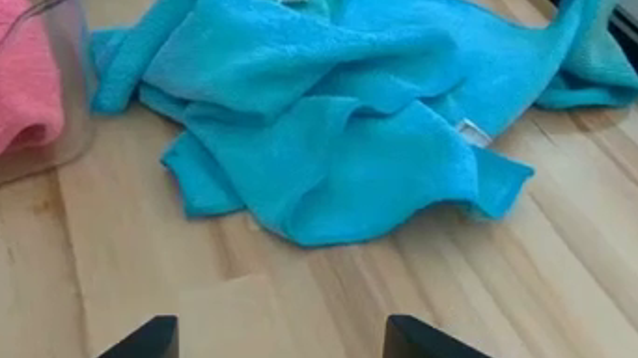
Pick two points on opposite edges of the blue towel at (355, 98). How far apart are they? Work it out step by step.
Actual size ≈ 28.9 cm
Endpoints: (168, 116), (632, 72)
Size in pixels = √((632 − 168)² + (116 − 72)²) = 466 px
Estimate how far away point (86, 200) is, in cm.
33.5
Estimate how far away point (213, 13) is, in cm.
33.3
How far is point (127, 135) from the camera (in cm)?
36.5
